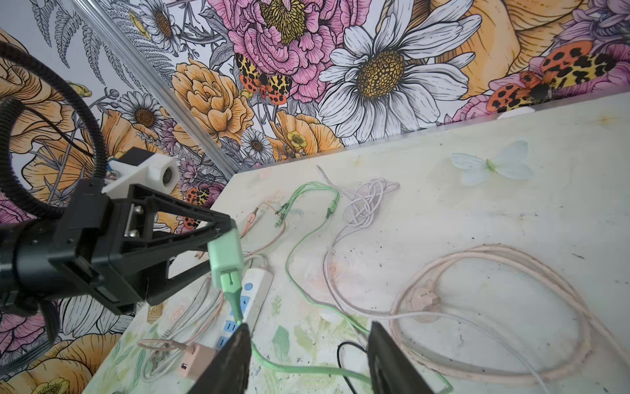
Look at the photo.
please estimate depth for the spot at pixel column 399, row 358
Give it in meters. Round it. 0.07
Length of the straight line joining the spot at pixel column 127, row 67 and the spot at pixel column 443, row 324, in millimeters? 946
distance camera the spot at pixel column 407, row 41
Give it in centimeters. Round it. 41
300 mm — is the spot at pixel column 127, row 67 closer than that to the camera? No.
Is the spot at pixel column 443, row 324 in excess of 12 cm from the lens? Yes.
